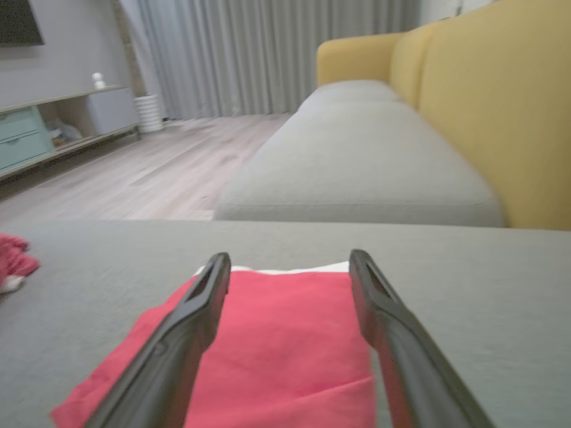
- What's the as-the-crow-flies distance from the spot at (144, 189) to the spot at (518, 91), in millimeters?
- about 1668 millimeters
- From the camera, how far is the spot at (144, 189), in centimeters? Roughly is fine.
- about 167 centimeters
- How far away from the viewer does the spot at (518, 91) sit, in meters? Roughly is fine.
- about 0.53 meters
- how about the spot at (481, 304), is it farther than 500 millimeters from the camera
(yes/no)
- no
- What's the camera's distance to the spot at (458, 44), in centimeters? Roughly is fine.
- about 89 centimeters
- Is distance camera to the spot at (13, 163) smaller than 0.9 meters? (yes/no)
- no
